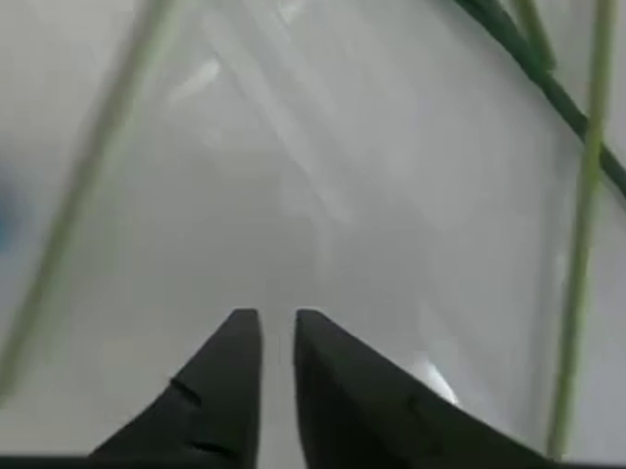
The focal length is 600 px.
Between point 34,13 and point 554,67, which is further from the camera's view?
point 554,67

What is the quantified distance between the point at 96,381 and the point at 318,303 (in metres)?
0.07

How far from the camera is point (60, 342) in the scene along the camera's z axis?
0.543 ft

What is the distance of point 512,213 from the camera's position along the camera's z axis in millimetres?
183

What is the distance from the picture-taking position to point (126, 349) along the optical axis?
0.554ft

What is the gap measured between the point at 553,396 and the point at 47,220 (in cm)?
15.8

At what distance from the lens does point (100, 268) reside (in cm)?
16.6

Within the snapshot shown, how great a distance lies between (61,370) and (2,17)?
0.337ft

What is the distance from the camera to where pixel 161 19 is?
0.16 m

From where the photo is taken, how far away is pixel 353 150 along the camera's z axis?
0.17m

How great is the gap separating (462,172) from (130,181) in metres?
0.10

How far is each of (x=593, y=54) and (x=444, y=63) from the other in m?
0.04

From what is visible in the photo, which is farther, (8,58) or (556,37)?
(556,37)

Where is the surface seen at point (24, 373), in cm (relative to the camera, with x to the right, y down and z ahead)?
(-8.4, 4.1, 16.5)

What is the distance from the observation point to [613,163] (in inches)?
7.27

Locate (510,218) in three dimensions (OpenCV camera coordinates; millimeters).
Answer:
(56, -5, 183)

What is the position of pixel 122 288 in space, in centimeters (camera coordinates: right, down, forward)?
(-5.5, 1.6, 16.7)

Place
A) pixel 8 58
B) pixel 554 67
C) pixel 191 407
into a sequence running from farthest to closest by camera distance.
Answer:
pixel 554 67 → pixel 8 58 → pixel 191 407

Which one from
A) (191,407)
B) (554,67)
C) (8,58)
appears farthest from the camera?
(554,67)

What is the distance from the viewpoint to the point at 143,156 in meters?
0.17

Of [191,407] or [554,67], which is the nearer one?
[191,407]

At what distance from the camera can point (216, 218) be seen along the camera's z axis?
0.557 ft
